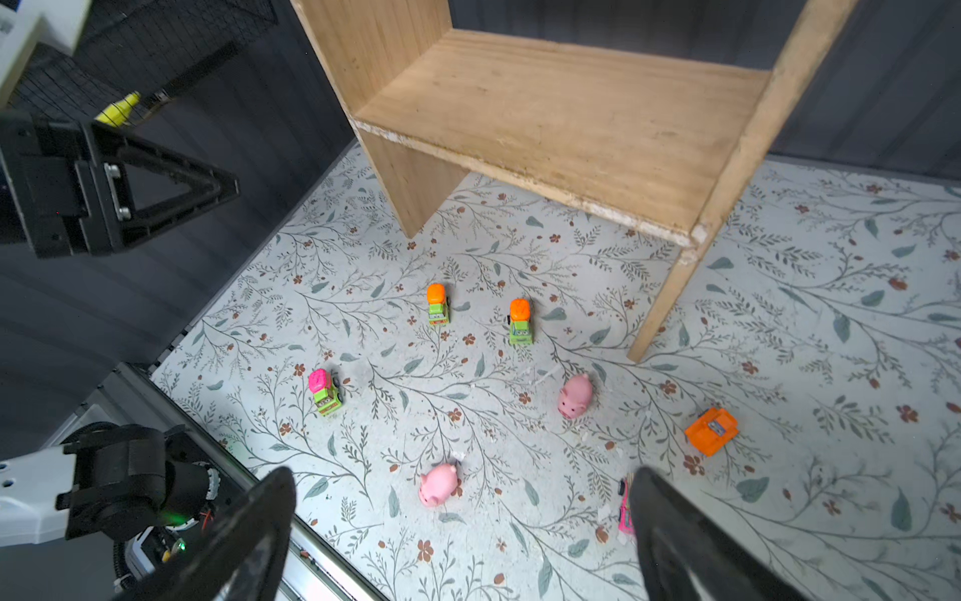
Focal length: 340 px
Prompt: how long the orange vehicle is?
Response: I'd guess 46 mm.

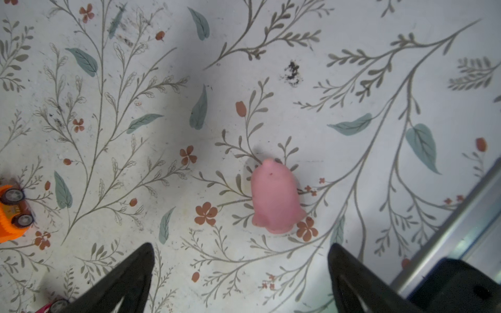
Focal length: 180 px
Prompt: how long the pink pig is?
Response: I'd guess 46 mm.

